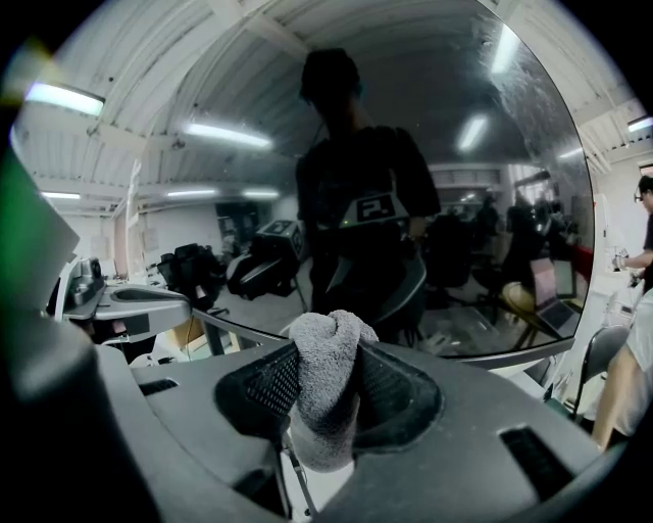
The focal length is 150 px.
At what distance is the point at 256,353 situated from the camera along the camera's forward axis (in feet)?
0.23

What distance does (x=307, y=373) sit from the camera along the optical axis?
0.09 meters

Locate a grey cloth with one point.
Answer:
(322, 408)

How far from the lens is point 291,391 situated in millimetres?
79

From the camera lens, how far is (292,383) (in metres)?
0.08

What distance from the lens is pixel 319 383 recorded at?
0.08 metres
